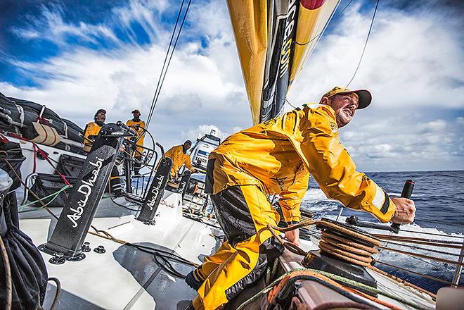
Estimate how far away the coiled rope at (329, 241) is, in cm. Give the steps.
Opposite edges: (268, 227), (379, 246)
Physical span ≈ 39.1 cm
Span in the image = √((379 − 268)² + (246 − 227)²) = 113 px
Focal length ≈ 240 px
Distance from the camera = focal length × physical span / span in the image = 240 × 39.1 / 113 = 83.0 cm
